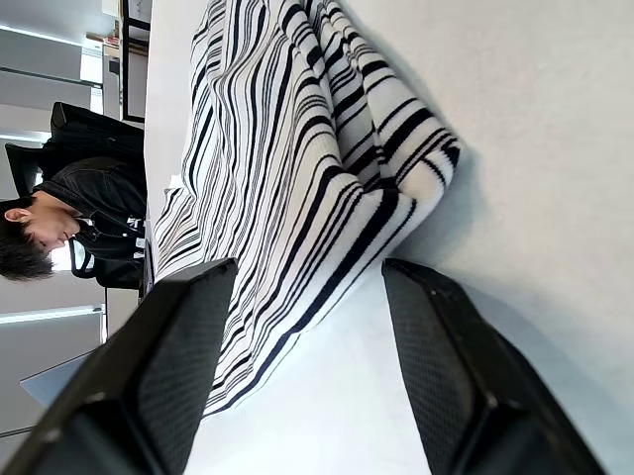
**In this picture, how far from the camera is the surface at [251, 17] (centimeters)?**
It's 16.1 centimeters away.

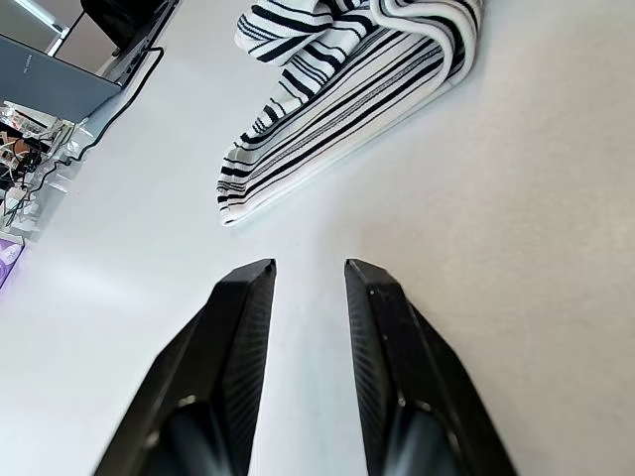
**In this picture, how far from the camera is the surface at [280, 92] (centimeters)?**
It's 18.1 centimeters away.

